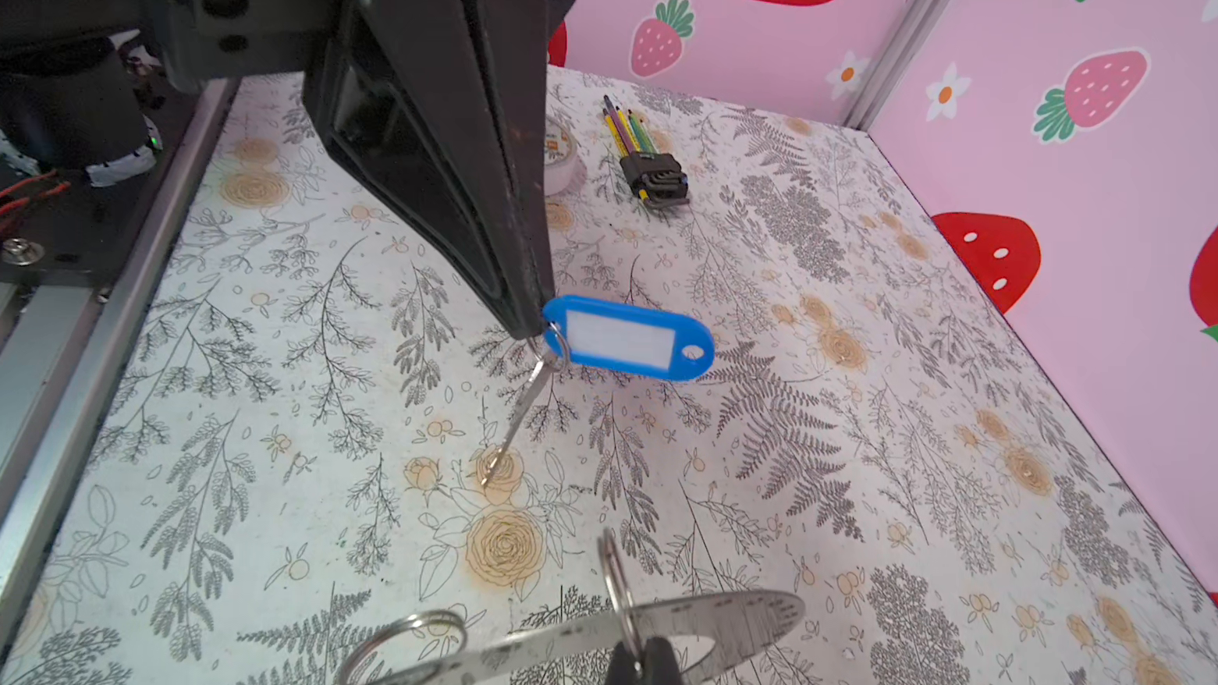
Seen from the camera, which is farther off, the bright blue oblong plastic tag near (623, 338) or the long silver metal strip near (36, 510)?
The long silver metal strip is further away.

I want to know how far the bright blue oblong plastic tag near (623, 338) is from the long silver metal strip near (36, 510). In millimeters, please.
It's about 271 mm.

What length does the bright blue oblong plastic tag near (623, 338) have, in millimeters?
Probably 43 mm.

